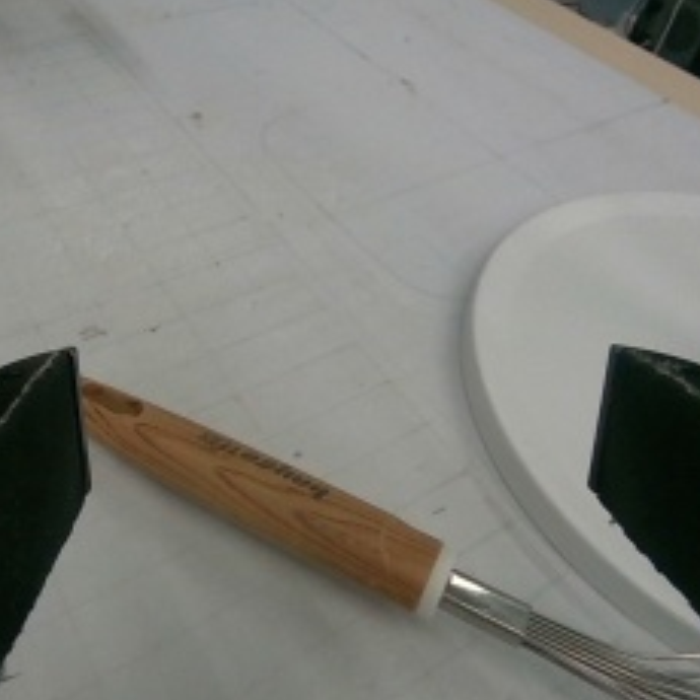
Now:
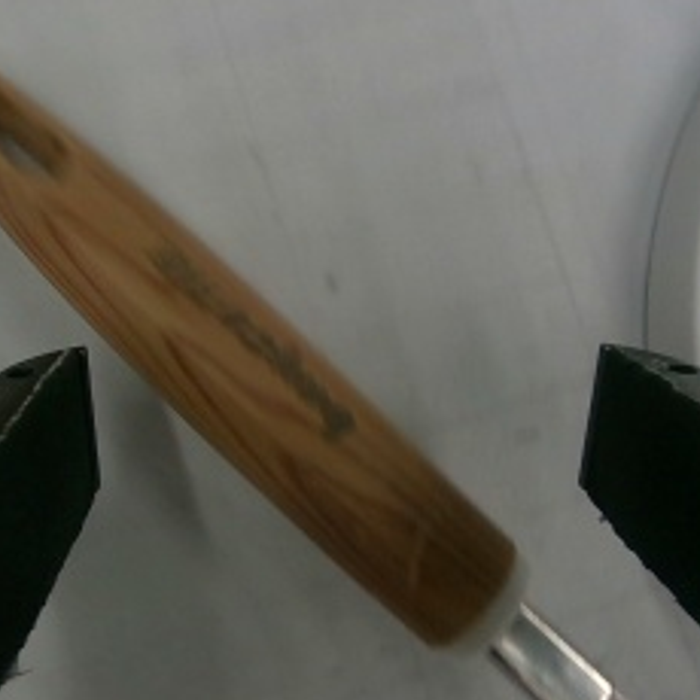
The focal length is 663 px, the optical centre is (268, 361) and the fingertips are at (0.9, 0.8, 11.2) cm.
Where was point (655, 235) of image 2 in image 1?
[471, 402]
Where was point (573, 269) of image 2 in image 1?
[431, 419]
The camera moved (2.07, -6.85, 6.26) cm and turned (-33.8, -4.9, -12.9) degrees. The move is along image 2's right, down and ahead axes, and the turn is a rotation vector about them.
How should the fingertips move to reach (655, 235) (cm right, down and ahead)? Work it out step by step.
In image 1: (471, 402)
Lens distortion: small
Corrected for the turn = (471, 402) rotated by (33.8, 4.9, 12.9) degrees = (600, 37)
Parallax in y = 37 - 235 = -198 px
Pixels from centre = 37 - 361 = -324 px
Depth = (focal length × move down - pixels from centre × move ahead) / parallax = (663 × (-6.85) - (-324) × 6.26) / (-198) = (-4541.55 - (-2028.24)) / (-198) = -2513.31 / (-198) = 12.7 cm
Right of the camera = (x - centre x) × depth / focal length = (655 - 268) × 12.7 / 663 = 7.4 cm
Down from the camera = (y - centre y) × depth / focal length = (235 - 361) × 12.7 / 663 = -2.4 cm
From the fingertips = (right, down, depth) - fingertips = (7.4, -2.4, 12.7) - (0.9, 0.8, 11.2) = (6.5, -3.2, 1.5) cm
Would the fingertips close on that exact spot? no
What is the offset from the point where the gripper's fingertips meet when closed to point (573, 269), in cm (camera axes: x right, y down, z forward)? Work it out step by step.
In image 1: (431, 419)
Lens distortion: small
Corrected for the turn = (431, 419) rotated by (33.8, 4.9, 12.9) degrees = (546, 47)
Parallax in y = 47 - 269 = -222 px
Pixels from centre = 47 - 361 = -314 px
Depth = (focal length × move down - pixels from centre × move ahead) / parallax = (663 × (-6.85) - (-314) × 6.26) / (-222) = (-4541.55 - (-1965.64)) / (-222) = -2575.91 / (-222) = 11.6 cm
Right of the camera = (x - centre x) × depth / focal length = (573 - 268) × 11.6 / 663 = 5.3 cm
Down from the camera = (y - centre y) × depth / focal length = (269 - 361) × 11.6 / 663 = -1.6 cm
From the fingertips = (right, down, depth) - fingertips = (5.3, -1.6, 11.6) - (0.9, 0.8, 11.2) = (4.4, -2.4, 0.4) cm
Would the fingertips close on that exact spot? no
